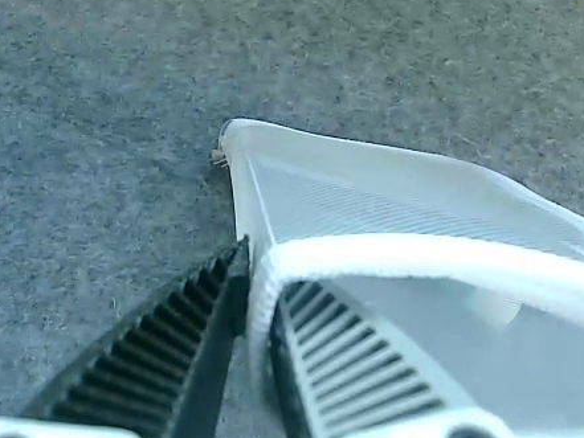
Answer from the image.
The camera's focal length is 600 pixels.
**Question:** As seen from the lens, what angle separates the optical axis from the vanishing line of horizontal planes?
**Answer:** ~70°

